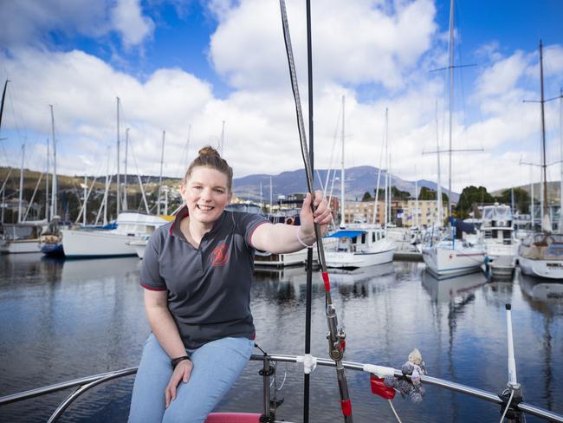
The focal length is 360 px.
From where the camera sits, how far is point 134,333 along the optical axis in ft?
33.3

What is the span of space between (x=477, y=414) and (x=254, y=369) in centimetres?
411

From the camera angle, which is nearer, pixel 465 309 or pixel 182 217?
pixel 182 217

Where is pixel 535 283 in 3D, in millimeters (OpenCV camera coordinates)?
(12956, 3686, 18578)

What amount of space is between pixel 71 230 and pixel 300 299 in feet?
82.8

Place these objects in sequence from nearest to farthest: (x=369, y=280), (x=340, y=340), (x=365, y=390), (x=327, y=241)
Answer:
(x=340, y=340), (x=365, y=390), (x=369, y=280), (x=327, y=241)

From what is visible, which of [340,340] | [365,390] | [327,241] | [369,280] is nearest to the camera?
[340,340]

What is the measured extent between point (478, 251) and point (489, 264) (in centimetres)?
228

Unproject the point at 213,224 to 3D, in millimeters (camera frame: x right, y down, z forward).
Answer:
(-399, 74, 2137)

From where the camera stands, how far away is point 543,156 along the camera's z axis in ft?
82.5

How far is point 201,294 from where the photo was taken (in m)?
2.04

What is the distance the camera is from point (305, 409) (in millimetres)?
2074

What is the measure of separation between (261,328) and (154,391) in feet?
29.5

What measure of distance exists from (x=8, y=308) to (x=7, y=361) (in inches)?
248

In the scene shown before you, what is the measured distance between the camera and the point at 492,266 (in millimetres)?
22250

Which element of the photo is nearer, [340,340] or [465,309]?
[340,340]

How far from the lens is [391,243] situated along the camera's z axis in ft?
90.7

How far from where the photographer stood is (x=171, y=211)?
2714 inches

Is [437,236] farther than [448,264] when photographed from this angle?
Yes

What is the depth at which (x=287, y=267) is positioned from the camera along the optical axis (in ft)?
80.9

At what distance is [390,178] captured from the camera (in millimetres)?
39438

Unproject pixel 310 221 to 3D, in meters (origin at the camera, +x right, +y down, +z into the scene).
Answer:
(0.13, 0.04, 1.61)

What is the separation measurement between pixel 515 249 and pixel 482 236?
8.07ft
